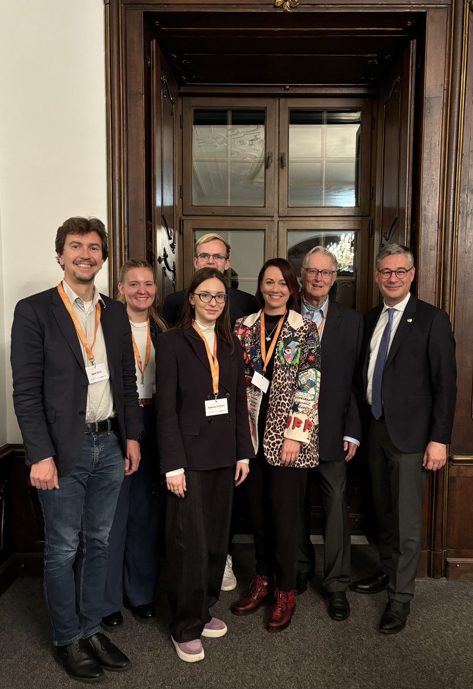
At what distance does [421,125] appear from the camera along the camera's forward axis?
2.89 metres

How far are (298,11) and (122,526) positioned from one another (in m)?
2.95

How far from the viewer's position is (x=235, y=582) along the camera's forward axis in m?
2.79

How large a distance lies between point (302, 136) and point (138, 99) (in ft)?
4.93

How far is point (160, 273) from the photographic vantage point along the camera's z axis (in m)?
3.24

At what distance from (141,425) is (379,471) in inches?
51.1

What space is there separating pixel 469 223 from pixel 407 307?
2.47ft

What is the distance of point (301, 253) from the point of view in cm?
393

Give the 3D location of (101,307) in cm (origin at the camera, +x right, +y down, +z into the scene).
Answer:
(-58, -16, 214)

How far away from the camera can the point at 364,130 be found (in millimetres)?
3799

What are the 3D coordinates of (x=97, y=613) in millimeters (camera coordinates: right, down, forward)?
(-604, 1174, 2154)

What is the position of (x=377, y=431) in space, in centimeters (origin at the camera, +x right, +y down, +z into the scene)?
(74, 46, 260)

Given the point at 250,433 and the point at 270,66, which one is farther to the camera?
the point at 270,66

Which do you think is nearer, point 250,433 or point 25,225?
point 250,433

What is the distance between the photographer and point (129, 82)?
2.84m

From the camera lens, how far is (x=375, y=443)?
8.58ft

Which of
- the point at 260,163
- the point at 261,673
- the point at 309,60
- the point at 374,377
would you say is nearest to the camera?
the point at 261,673

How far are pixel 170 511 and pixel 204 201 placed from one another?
8.33 ft

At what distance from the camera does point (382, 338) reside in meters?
2.58

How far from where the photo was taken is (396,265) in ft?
8.27

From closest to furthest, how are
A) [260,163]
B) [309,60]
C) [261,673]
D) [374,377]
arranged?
[261,673] < [374,377] < [309,60] < [260,163]

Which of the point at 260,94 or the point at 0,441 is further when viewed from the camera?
the point at 260,94

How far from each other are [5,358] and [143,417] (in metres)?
0.99
